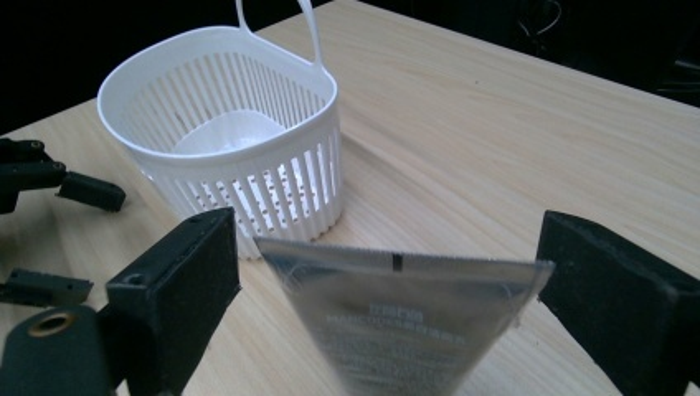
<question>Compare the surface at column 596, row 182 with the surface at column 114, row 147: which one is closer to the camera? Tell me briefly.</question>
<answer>It's the surface at column 596, row 182.</answer>
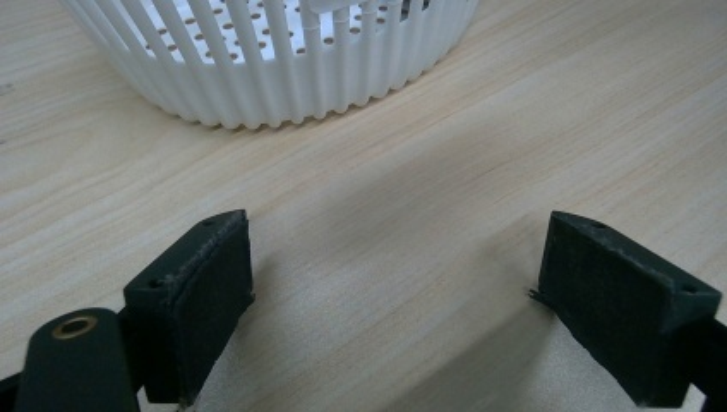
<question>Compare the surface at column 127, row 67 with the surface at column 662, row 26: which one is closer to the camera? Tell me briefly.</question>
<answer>It's the surface at column 127, row 67.</answer>
